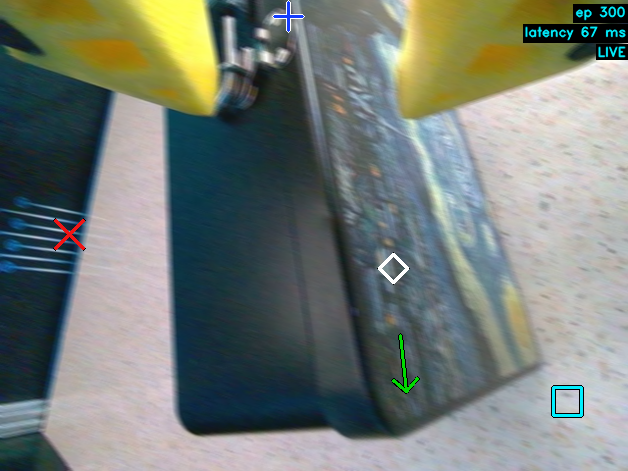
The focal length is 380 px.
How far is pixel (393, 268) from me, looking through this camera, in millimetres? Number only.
115

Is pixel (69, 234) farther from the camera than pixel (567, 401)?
Yes

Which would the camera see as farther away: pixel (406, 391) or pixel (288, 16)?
pixel (288, 16)

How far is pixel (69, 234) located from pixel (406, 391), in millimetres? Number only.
764

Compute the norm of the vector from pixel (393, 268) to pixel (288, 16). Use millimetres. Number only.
90

